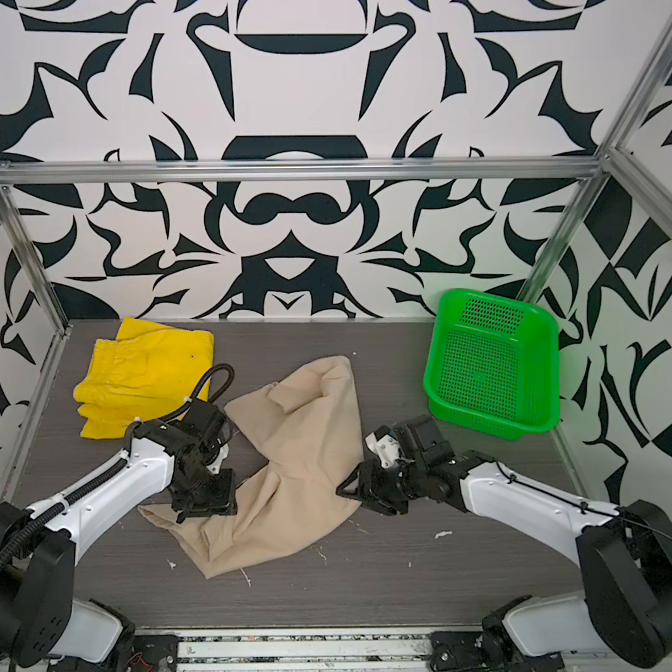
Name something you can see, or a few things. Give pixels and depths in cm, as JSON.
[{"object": "aluminium base rail", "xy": [141, 657], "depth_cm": 75.0}]
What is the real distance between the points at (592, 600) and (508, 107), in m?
0.832
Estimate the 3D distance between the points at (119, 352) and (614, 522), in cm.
95.7
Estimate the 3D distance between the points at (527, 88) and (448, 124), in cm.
13.8
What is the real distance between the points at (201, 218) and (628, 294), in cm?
86.7
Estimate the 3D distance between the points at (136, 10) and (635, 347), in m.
1.042
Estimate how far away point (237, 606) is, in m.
0.813
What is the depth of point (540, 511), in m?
0.530
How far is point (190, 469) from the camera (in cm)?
65.6
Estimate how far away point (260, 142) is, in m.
0.927
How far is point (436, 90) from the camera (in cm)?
87.6
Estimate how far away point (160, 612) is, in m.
0.814
